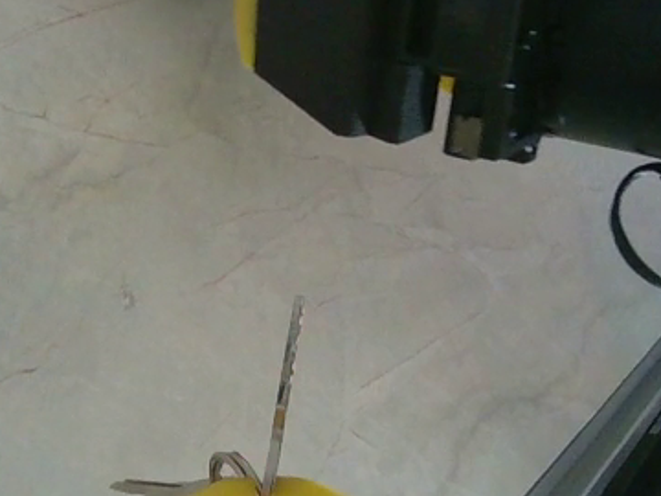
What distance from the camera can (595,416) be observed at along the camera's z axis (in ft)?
1.42

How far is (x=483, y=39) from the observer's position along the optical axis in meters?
0.16

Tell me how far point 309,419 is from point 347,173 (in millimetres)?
105

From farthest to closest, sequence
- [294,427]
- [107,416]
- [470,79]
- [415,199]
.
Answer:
[415,199], [294,427], [107,416], [470,79]

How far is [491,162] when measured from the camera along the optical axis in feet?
1.31

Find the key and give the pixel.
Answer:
[281,390]

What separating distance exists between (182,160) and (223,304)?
0.170 ft

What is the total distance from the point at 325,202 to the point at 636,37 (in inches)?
6.08

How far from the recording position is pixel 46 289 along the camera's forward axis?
0.665 ft

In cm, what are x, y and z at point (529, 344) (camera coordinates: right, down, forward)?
(10.4, 5.1, 39.3)

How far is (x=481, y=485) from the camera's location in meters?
0.34

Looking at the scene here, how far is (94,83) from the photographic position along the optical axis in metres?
0.23

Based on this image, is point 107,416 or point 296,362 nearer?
point 107,416

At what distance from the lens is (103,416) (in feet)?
0.68

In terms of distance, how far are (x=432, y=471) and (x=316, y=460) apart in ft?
0.23

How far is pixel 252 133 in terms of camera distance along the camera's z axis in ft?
0.90

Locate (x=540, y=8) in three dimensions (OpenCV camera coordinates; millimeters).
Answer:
(46, -52, 162)

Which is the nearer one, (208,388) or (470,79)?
(470,79)
